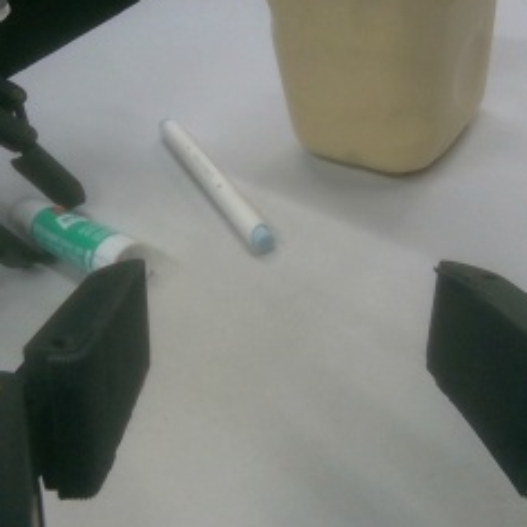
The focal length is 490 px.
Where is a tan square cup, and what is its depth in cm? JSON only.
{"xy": [380, 74], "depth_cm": 20.1}
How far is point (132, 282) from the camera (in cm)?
9.0
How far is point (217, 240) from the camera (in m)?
0.25
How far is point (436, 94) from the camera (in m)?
0.21
